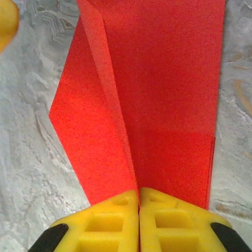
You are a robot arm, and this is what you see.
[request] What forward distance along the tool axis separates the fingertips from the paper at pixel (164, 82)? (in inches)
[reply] 1.2
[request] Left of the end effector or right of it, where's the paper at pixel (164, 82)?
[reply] right
